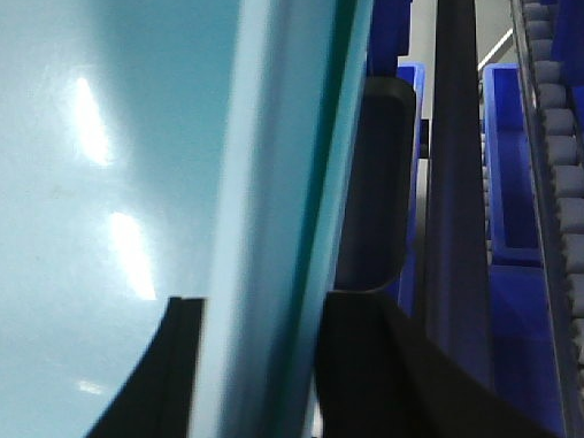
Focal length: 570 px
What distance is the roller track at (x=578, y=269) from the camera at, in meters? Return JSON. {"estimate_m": 0.429}
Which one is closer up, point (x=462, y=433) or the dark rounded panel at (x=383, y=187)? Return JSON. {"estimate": "point (x=462, y=433)"}
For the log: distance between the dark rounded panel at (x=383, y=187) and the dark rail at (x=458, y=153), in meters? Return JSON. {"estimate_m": 0.059}
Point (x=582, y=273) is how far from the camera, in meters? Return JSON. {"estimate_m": 0.429}
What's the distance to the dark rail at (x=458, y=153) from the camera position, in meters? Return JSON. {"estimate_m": 0.415}
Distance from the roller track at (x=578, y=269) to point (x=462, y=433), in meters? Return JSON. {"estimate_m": 0.407}
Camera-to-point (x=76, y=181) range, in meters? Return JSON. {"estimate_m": 0.178}
